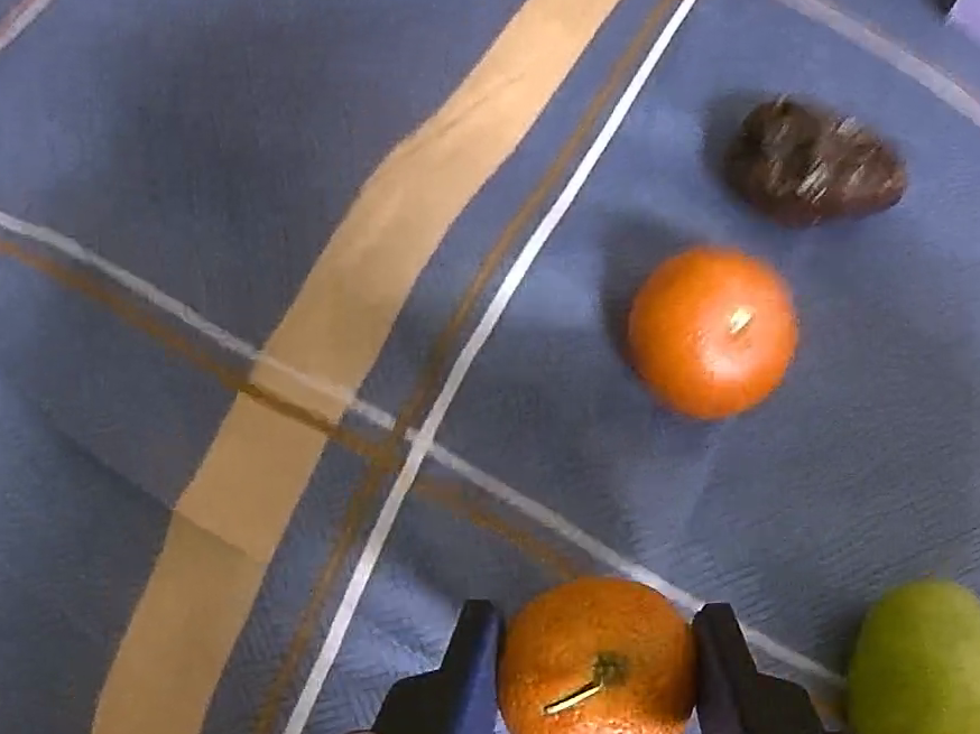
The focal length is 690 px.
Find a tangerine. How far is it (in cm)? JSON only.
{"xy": [711, 324], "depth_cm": 14.1}
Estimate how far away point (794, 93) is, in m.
0.200
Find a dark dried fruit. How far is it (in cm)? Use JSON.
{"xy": [804, 163], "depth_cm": 16.5}
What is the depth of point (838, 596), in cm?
15.9
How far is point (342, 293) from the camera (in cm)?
15.3
